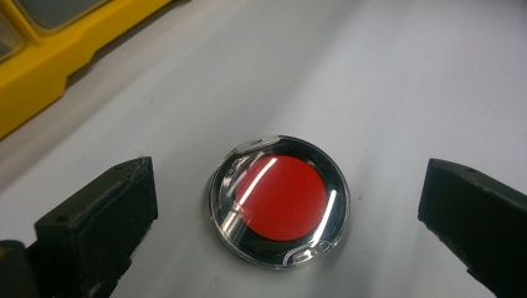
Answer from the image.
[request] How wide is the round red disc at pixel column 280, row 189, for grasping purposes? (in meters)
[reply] Something like 0.039 m.
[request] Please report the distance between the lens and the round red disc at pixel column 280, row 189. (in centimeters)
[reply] Somewhere near 12.0 cm.
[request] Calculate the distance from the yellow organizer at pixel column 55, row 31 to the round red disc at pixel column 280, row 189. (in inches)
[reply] About 6.0 in.
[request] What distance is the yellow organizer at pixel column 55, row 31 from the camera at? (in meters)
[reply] Roughly 0.150 m from the viewpoint.
